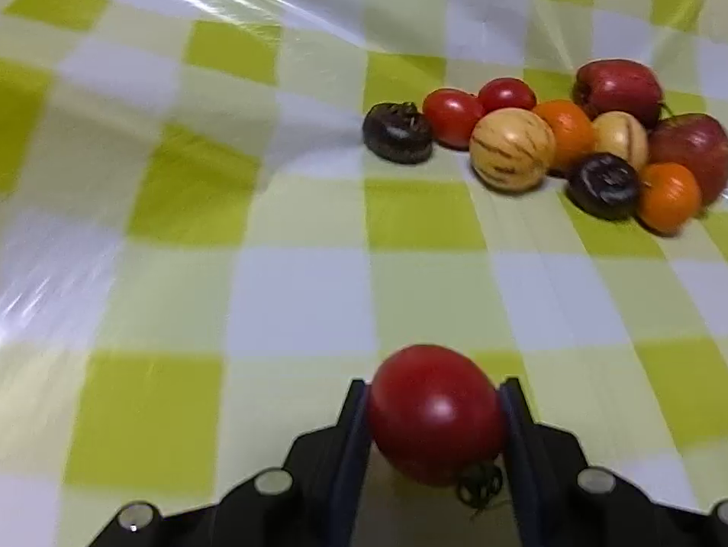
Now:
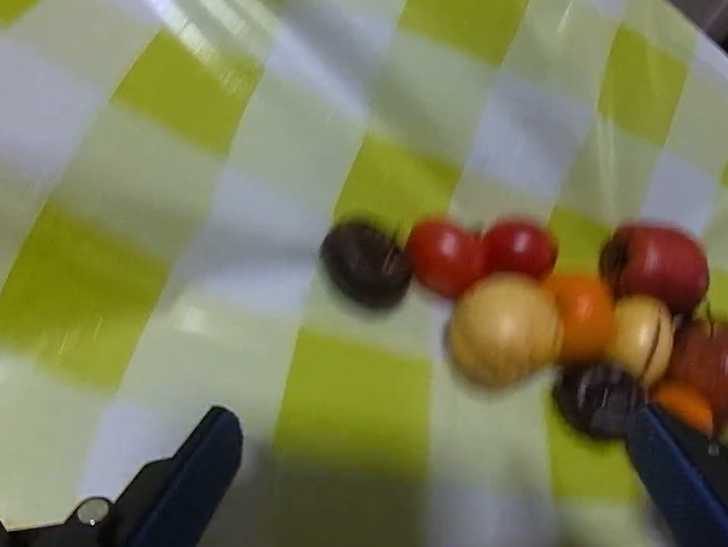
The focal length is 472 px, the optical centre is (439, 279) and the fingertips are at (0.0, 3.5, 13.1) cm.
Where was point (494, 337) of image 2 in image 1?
[503, 147]
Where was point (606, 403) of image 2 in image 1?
[607, 182]
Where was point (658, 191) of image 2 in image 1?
[600, 39]
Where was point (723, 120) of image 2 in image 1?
out of view
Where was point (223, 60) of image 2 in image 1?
[252, 26]
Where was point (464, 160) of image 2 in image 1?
[445, 53]
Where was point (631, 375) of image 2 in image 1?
[620, 160]
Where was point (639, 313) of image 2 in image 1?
[612, 122]
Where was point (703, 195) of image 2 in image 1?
[642, 37]
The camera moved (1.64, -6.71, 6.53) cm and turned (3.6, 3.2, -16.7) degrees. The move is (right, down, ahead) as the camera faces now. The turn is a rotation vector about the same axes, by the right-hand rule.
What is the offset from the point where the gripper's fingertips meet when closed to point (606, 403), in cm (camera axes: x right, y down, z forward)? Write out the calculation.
Same point in image 1: (607, 182)
Lens distortion: too large to triangulate
Depth ≈ 19.4 cm
Right of the camera ≈ 7.3 cm
Down from the camera ≈ 5.5 cm
From the fingertips = (right, down, depth) − fingertips = (7.3, 5.5, 19.4) − (0.0, 3.5, 13.1) = (7.3, 2.0, 6.3) cm
Between the fingers? no
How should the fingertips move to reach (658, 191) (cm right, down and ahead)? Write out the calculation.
Same point in image 1: (600, 39)
Lens distortion: too large to triangulate
Depth ≈ 26.0 cm
Right of the camera ≈ 13.2 cm
Down from the camera ≈ -5.3 cm
From the fingertips = (right, down, depth) − fingertips = (13.2, -5.3, 26.0) − (0.0, 3.5, 13.1) = (13.2, -8.8, 12.9) cm
Between the fingers? no
